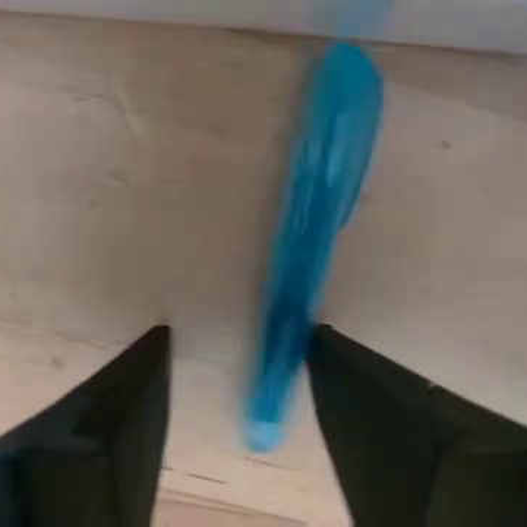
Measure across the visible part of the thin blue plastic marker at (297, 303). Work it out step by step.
Real size ≈ 9.4 cm
Edge pixels: (264, 451), (356, 47)
Apparent size = √((356 − 264)² + (451 − 47)²) = 414 px
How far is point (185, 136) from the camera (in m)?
0.094
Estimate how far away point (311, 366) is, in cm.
10.4
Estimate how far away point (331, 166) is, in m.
0.095
